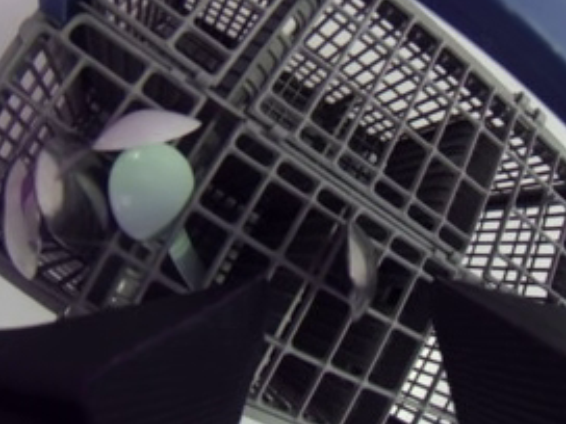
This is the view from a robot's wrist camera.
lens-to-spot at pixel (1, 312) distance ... 20.9 cm
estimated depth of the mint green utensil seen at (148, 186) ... 11.3 cm
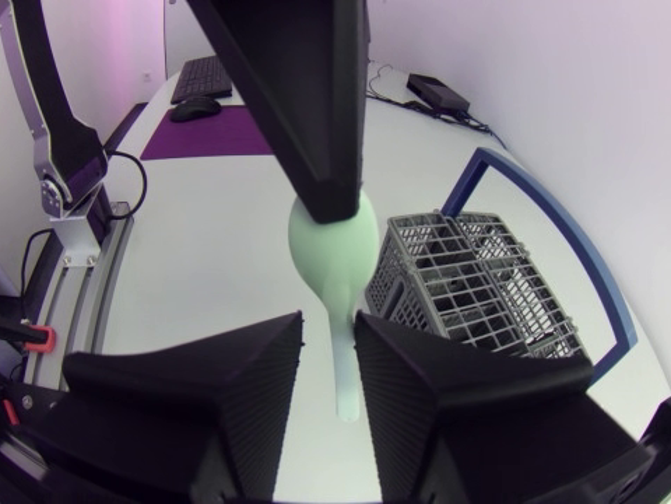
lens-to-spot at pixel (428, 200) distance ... 54.0 cm
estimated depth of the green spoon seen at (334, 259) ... 8.2 cm
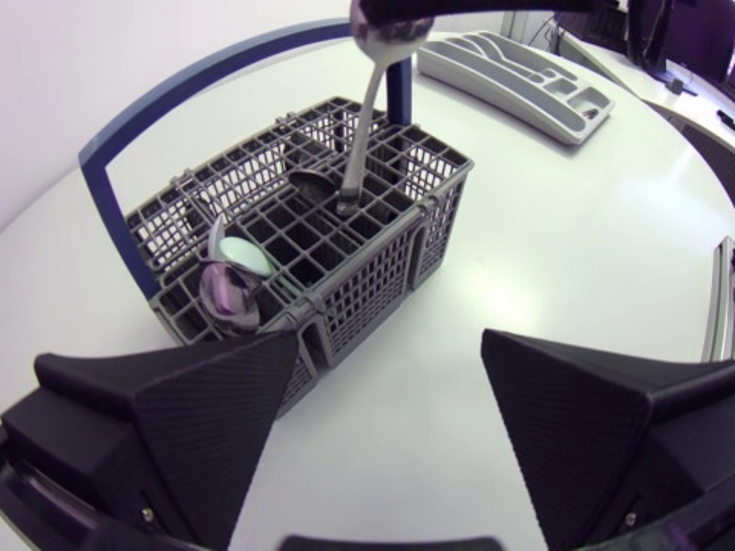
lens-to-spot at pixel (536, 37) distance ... 114.7 cm
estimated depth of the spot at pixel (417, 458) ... 22.8 cm
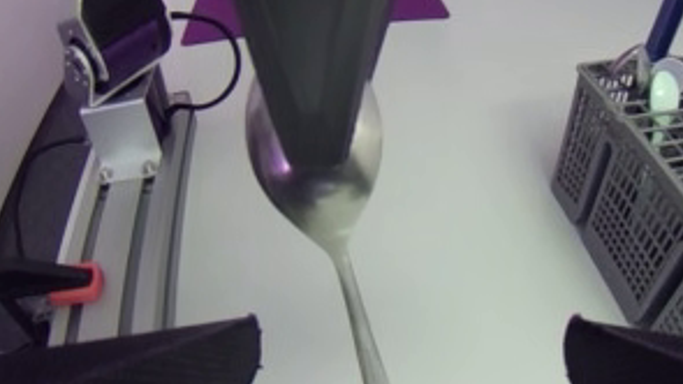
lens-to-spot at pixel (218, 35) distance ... 64.6 cm
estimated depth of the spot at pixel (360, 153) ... 11.1 cm
